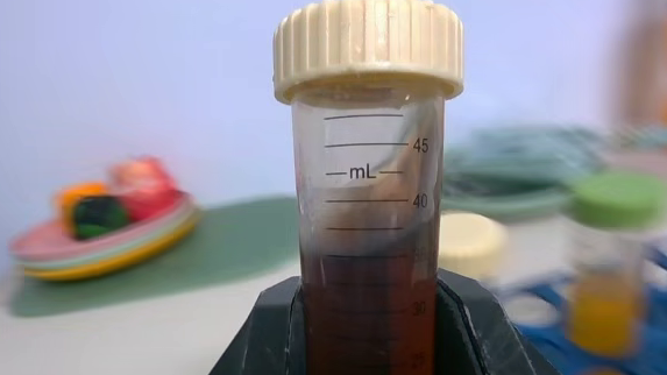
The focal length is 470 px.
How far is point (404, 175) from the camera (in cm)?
7.3
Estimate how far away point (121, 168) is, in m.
0.566
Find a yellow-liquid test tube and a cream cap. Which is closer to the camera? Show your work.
Yellow-liquid test tube: at (616, 204), depth ≈ 17.2 cm
Cream cap: at (370, 33), depth ≈ 6.5 cm
Depths: 6.5 < 17.2
Closer: cream cap
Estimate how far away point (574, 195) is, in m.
0.186
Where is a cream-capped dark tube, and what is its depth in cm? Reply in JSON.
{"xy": [367, 65], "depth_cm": 6.6}
